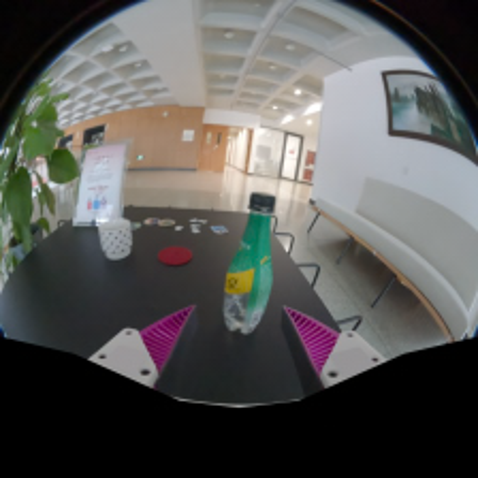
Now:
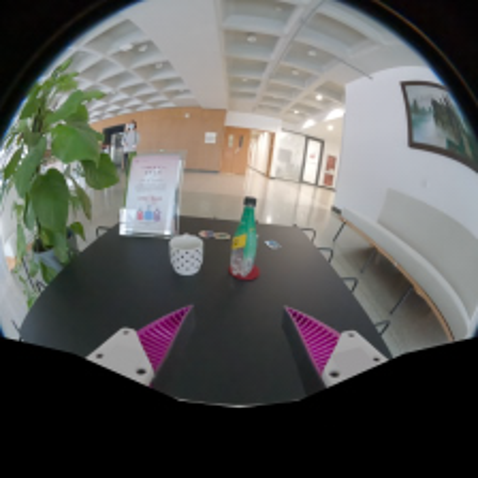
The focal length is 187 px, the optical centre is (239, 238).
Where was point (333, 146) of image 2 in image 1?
[312, 141]
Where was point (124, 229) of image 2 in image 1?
[76, 220]
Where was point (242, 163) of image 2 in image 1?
[220, 160]
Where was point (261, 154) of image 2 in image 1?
[239, 151]
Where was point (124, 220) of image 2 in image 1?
[76, 211]
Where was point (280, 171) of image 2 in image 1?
[259, 167]
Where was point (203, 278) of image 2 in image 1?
[129, 262]
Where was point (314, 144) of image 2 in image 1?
[293, 139]
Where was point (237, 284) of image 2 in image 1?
[162, 268]
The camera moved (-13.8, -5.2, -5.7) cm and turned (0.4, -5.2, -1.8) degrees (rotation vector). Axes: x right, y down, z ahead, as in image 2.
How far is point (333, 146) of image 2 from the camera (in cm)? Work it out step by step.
In image 1: (312, 141)
Lens distortion: too large to triangulate
Depth ≈ 526.3 cm
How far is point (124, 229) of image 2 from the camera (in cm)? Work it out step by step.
In image 1: (76, 220)
Lens distortion: too large to triangulate
Depth ≈ 62.2 cm
